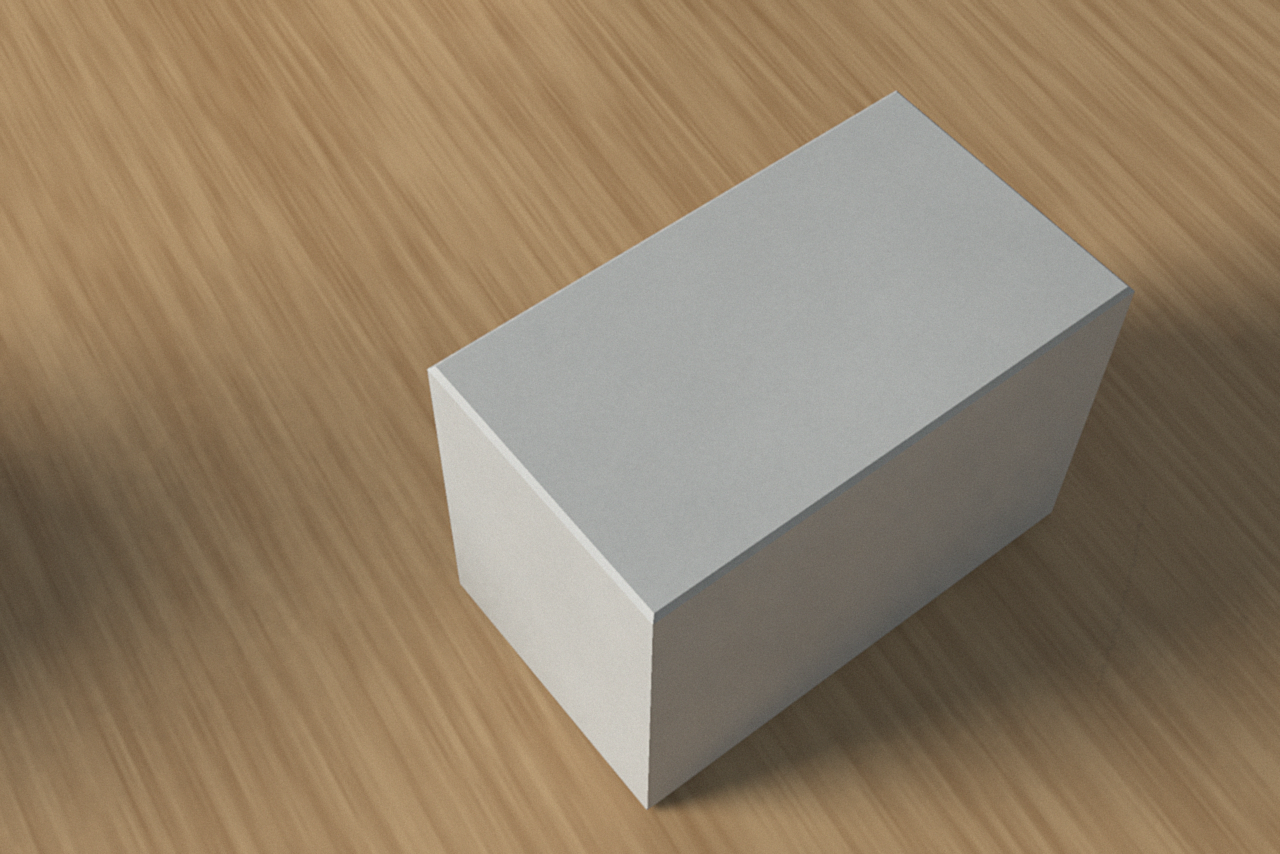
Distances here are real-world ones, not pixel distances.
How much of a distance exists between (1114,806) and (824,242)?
92mm

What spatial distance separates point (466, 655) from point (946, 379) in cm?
8.8

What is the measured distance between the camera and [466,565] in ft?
0.88

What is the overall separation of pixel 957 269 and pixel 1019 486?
4.2cm

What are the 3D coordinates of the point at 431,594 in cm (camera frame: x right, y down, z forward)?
(-3.2, 2.6, 27.7)

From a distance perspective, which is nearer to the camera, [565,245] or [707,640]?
[707,640]

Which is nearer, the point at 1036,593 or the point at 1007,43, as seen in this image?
the point at 1036,593

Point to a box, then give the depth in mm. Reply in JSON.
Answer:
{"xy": [769, 435], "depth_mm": 225}

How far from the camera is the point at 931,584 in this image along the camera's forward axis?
271 mm

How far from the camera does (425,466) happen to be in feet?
0.95

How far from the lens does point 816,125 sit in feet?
1.10

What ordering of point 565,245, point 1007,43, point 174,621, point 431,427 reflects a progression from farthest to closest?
1. point 1007,43
2. point 565,245
3. point 431,427
4. point 174,621

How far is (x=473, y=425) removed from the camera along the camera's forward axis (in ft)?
0.75

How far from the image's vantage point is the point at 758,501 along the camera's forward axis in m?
0.22

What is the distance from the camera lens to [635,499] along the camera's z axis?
219 mm

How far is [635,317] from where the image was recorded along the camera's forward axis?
235mm

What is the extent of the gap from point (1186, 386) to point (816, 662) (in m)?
0.09

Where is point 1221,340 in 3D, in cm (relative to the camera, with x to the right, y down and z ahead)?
(10.0, -1.5, 30.6)
